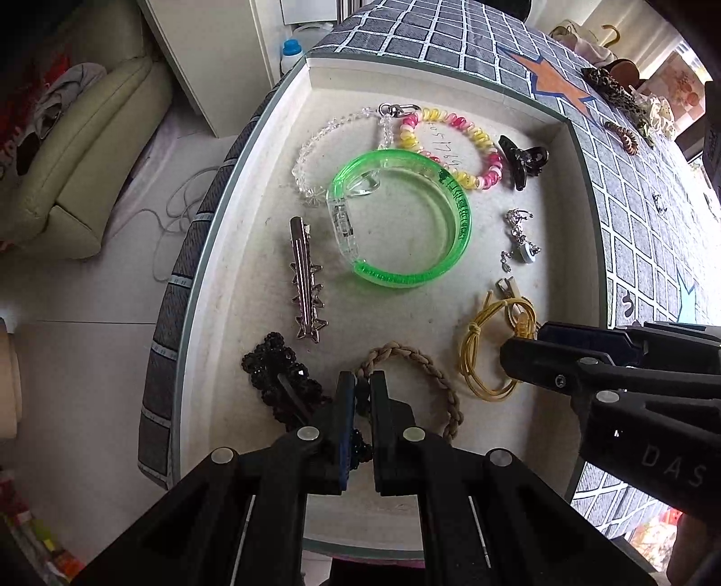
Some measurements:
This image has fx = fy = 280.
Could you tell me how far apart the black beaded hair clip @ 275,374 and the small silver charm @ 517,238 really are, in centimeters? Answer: 15.7 cm
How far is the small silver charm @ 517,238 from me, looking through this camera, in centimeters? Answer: 14.6 cm
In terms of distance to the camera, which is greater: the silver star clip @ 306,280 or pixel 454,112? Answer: Pixel 454,112
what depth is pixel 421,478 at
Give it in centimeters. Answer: 6.5 cm
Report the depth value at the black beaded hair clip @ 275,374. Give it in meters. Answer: 0.131 m
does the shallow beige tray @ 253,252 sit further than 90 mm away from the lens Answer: Yep
